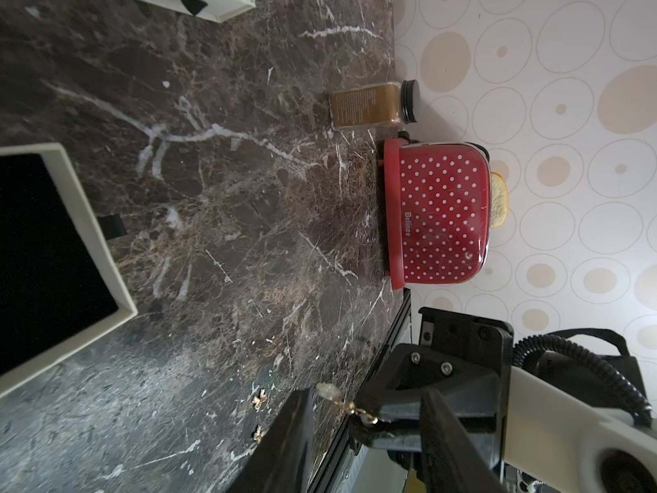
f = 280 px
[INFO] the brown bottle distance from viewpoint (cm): 31.7
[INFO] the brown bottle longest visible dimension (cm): 10.6
